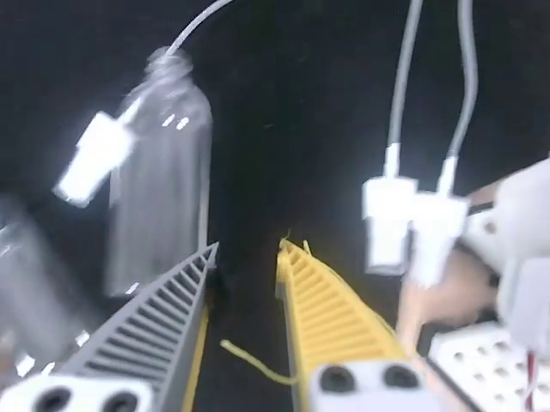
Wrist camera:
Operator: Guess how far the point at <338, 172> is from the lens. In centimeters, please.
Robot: 21.4 centimeters
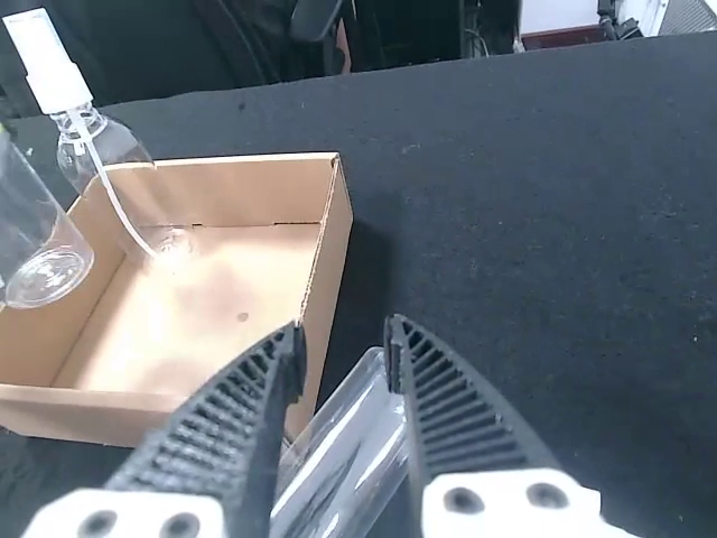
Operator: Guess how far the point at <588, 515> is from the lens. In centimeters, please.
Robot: 7.4 centimeters
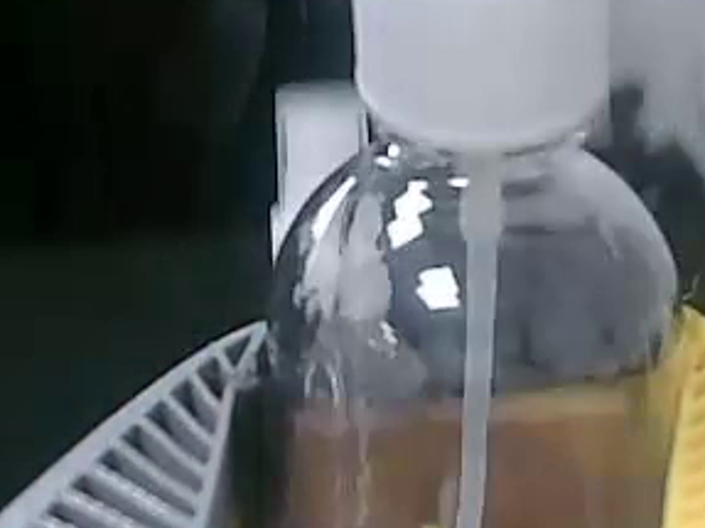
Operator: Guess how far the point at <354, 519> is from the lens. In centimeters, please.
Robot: 10.9 centimeters
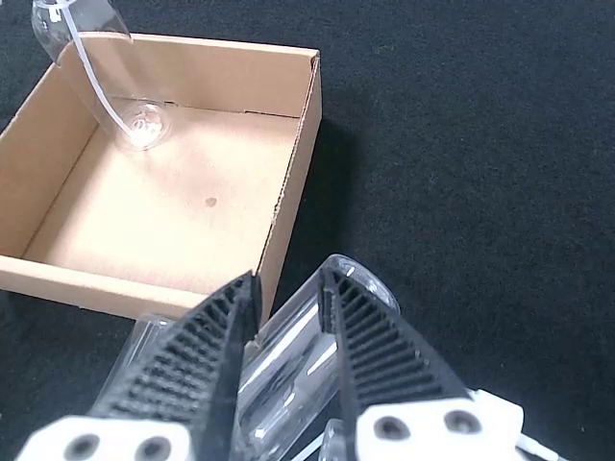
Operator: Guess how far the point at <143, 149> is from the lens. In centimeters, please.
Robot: 27.7 centimeters
